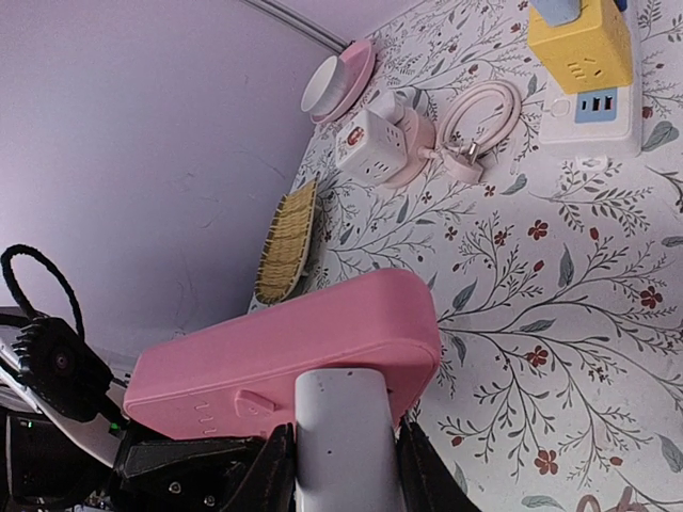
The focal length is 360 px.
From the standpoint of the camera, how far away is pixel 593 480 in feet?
0.501

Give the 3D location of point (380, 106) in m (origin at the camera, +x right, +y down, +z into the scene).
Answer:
(0.047, -0.186, 0.433)

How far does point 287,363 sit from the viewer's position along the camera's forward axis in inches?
4.07

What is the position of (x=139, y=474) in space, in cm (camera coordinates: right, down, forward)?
(-9.9, 10.7, 13.5)

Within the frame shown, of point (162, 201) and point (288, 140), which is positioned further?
point (288, 140)

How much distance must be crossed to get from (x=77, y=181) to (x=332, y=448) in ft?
2.442

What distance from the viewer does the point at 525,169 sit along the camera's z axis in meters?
0.277

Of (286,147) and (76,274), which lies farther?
(286,147)

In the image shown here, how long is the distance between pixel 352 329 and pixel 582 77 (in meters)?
0.239

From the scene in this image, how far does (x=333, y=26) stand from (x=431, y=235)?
0.656 meters

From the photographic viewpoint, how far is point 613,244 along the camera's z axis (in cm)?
19.7

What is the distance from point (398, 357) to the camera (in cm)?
9.9

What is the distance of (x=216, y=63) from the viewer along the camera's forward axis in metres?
0.686

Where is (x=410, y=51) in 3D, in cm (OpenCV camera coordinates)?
(10.7, -32.3, 51.5)

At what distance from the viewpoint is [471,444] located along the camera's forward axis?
0.774 feet

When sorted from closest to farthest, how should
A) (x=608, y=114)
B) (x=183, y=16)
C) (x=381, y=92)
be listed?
1. (x=608, y=114)
2. (x=381, y=92)
3. (x=183, y=16)

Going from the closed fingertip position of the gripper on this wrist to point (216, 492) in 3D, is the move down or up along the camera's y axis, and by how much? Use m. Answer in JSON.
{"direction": "down", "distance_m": 0.076}

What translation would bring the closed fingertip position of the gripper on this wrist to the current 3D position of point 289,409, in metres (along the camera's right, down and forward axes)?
(-0.020, 0.001, 0.023)

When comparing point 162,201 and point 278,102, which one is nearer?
point 162,201

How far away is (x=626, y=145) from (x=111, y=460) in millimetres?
374

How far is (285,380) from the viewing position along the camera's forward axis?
0.105m

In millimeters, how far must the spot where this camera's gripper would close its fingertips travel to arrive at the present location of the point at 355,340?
29

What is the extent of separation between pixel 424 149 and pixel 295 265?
0.291 m

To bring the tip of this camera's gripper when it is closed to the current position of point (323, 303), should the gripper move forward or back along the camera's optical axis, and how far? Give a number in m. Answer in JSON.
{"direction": "forward", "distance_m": 0.021}

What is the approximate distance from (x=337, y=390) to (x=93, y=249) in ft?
2.357

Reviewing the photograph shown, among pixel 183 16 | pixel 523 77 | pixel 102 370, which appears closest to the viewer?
pixel 102 370

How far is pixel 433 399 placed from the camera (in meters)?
0.282
